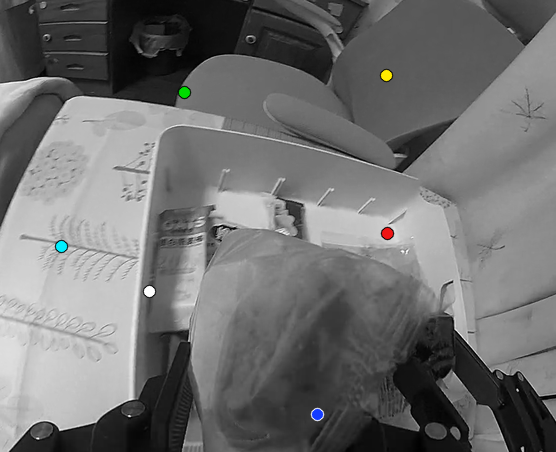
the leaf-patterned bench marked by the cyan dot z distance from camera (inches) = 9.4
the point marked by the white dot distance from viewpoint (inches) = 8.1
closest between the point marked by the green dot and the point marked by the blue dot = point marked by the blue dot
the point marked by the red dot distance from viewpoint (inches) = 15.2
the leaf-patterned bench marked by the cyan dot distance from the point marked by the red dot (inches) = 14.9
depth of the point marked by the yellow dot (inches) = 23.5
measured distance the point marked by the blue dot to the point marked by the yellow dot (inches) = 27.4
